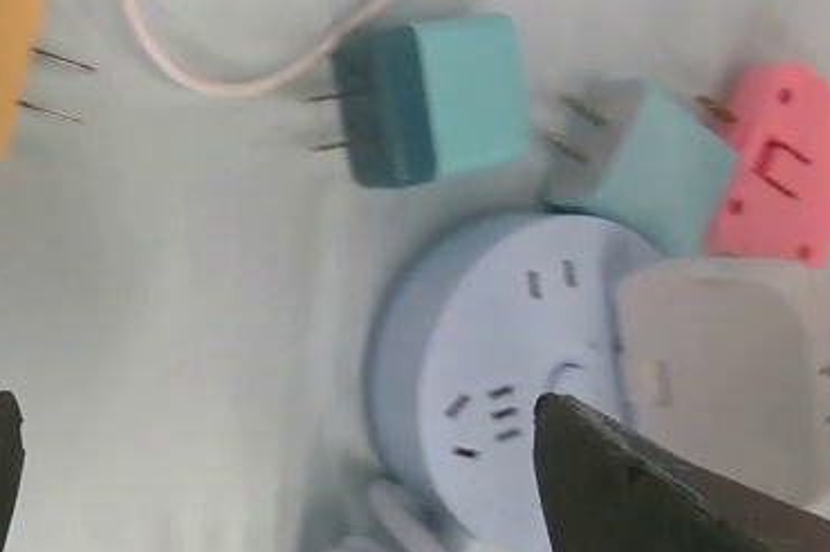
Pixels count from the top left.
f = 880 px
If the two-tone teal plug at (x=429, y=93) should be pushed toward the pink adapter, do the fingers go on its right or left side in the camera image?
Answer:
left
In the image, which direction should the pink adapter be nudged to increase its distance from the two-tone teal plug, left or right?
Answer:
right
